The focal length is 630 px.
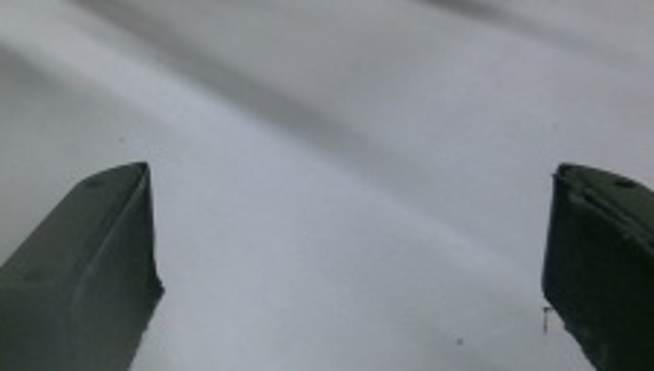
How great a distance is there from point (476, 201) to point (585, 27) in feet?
0.228

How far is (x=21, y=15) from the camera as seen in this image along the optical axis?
0.891 feet

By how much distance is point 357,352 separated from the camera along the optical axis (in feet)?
0.516

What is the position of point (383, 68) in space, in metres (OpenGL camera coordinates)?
(0.018, 0.038, -0.205)

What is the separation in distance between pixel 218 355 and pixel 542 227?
9.0 cm

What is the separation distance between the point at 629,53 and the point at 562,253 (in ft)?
0.372

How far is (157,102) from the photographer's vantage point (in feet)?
0.724

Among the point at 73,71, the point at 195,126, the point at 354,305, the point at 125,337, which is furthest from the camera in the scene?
the point at 73,71

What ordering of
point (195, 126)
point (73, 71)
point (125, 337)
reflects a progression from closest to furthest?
1. point (125, 337)
2. point (195, 126)
3. point (73, 71)

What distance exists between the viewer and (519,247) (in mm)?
162

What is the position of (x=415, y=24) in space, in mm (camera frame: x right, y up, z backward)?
(30, 54, -212)

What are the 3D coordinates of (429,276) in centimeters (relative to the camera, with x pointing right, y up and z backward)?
(2.6, -2.3, -16.4)

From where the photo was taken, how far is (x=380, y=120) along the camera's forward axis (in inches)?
7.62

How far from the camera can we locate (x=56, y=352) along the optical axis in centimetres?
6.7

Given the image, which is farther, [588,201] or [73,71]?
[73,71]

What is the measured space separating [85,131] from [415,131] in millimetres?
118

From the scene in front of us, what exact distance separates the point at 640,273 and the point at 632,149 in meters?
0.102

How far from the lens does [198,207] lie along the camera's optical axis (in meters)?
0.192

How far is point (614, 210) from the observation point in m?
0.085

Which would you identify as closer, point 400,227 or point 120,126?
point 400,227

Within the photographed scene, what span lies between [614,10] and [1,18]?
25.0 cm

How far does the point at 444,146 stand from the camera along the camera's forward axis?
0.184 metres

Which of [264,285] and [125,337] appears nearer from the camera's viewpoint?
[125,337]
